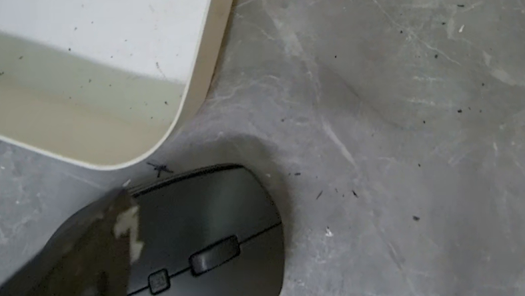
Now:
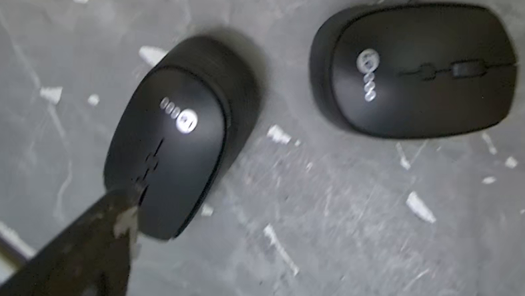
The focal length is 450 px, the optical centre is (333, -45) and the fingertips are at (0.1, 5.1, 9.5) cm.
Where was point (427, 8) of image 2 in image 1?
[167, 187]
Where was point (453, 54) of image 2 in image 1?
[196, 242]
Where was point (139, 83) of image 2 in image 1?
out of view
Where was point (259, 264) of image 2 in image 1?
out of view
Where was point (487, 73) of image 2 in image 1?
[241, 251]
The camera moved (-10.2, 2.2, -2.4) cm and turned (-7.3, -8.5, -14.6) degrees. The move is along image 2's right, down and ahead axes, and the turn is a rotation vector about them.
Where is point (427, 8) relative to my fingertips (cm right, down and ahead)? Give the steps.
In image 1: (167, 187)
Lens distortion: small
Without the rotation = (167, 187) rotated by (7.3, 8.5, 14.6) degrees = (204, 74)
Shift in x = 204 - 427 = -223 px
Pixels from centre = 204 - 333 = -129 px
Depth = (focal length * move right - pixels from centre * move ahead) / shift = (450 * (-10.2) - (-129) * (-2.4)) / (-223) = (-4590 - 309.6) / (-223) = -4899.6 / (-223) = 22.0 cm
Right of the camera: about 4.6 cm
Down from the camera: about 2.4 cm
From the fingertips = (right, down, depth) - fingertips = (4.6, 2.4, 22.0) - (0.1, 5.1, 9.5) = (4.5, -2.7, 12.5) cm
Is that point where the fingertips would close? no
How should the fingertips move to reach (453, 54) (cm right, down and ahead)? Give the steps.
In image 1: (196, 242)
Lens distortion: small
Without the rotation = (196, 242) rotated by (7.3, 8.5, 14.6) degrees = (218, 128)
Shift in x = 218 - 453 = -235 px
Pixels from centre = 218 - 333 = -115 px
Depth = (focal length * move right - pixels from centre * move ahead) / shift = (450 * (-10.2) - (-115) * (-2.4)) / (-235) = (-4590 - 276) / (-235) = -4866 / (-235) = 20.7 cm
Right of the camera: about 5.5 cm
Down from the camera: about 4.2 cm
From the fingertips = (right, down, depth) - fingertips = (5.5, 4.2, 20.7) - (0.1, 5.1, 9.5) = (5.4, -0.9, 11.2) cm
Is that point where the fingertips would close? no
